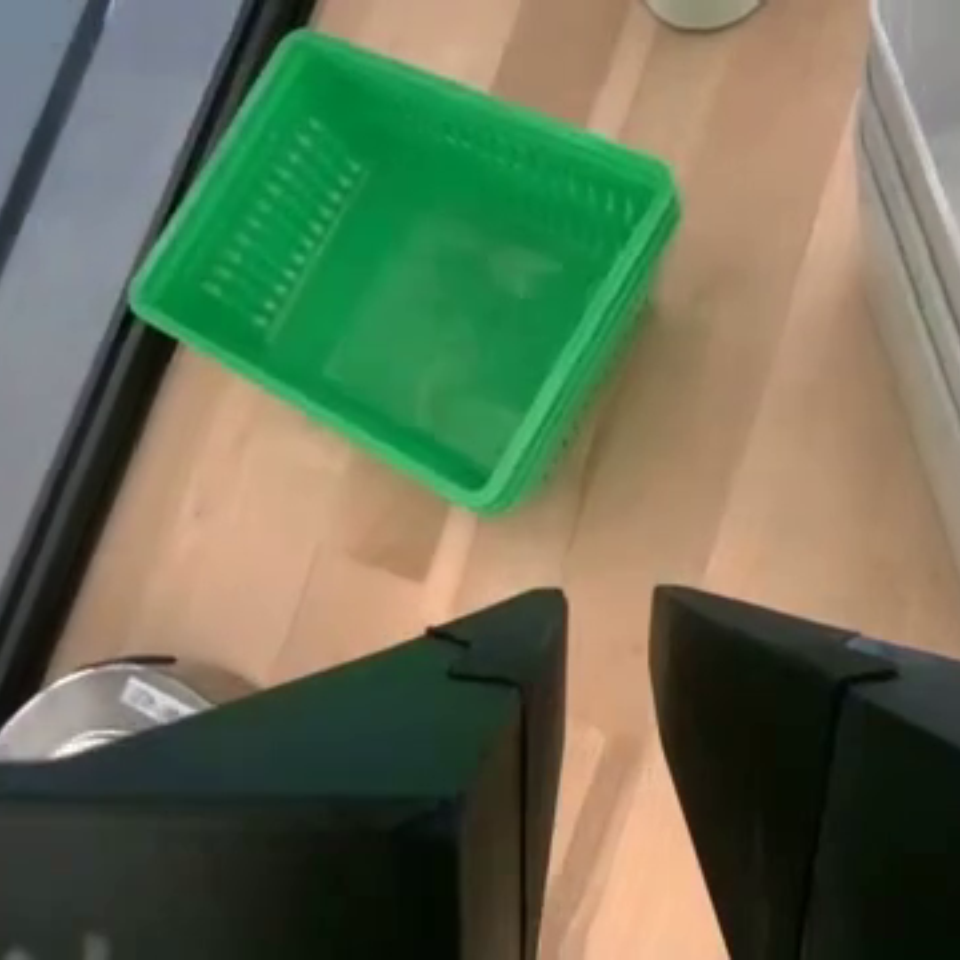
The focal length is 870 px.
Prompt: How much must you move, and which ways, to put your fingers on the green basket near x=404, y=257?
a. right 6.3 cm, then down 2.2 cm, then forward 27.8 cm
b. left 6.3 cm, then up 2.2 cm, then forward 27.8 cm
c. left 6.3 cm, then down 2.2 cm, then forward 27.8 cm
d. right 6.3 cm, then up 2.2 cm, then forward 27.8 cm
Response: b. left 6.3 cm, then up 2.2 cm, then forward 27.8 cm

